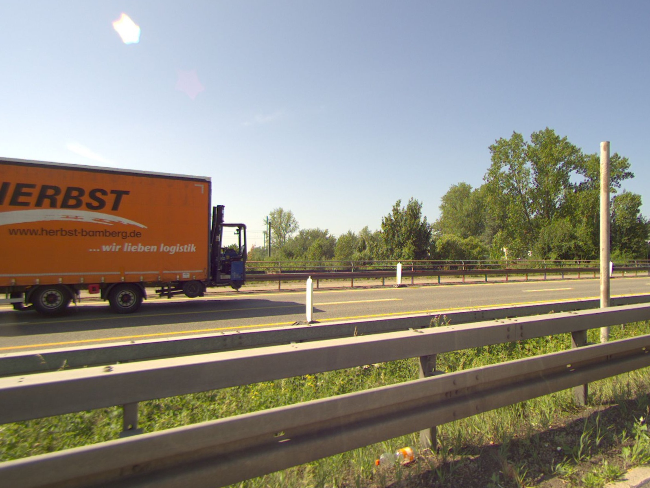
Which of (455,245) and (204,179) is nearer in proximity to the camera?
(204,179)

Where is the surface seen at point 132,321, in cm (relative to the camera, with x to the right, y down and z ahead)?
(-503, 195, 1056)

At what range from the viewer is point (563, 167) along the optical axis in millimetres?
53037

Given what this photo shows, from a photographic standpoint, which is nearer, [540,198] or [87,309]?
[87,309]

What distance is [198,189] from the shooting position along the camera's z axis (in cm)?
1276

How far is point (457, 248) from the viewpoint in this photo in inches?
1330

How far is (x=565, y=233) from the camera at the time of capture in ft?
140

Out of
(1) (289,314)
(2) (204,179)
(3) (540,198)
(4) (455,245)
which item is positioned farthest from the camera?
(3) (540,198)

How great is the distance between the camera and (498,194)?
59755 millimetres

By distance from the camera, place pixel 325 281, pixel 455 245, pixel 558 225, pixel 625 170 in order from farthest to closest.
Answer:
pixel 625 170
pixel 558 225
pixel 455 245
pixel 325 281

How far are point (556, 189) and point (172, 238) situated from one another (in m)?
50.7

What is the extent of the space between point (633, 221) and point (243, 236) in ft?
159

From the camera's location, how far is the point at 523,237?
2132 inches

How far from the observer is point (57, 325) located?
10112 millimetres

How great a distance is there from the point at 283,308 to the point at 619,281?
21.7 m

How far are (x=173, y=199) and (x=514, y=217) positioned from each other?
166 ft

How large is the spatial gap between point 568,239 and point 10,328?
4660cm

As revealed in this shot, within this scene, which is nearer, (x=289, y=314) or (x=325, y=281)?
(x=289, y=314)

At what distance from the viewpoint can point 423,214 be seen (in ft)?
108

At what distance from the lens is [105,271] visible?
11536 millimetres

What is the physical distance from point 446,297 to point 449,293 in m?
1.09

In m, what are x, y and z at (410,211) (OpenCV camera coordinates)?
(7.02, -2.58, 32.78)

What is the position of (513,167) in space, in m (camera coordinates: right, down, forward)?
(26.66, -10.44, 56.33)
